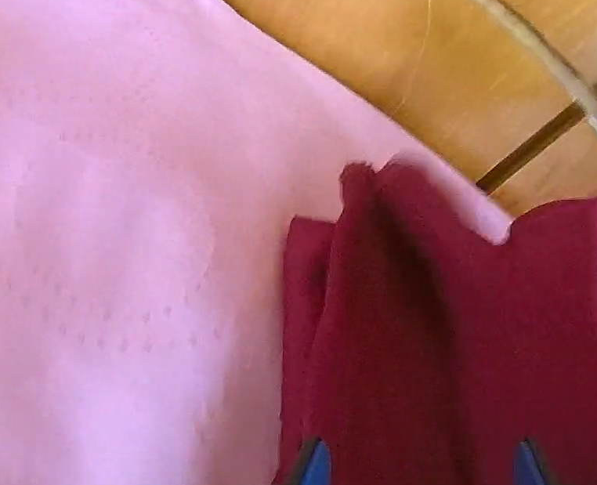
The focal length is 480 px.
[request] How far from the camera would you say point (577,110) is?
[reply] 43.4 cm.
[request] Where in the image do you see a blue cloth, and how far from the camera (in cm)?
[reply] Blue cloth not found.
[request] Which has the larger depth value, point (283,299) or point (500,78)?
[reply] Point (500,78).
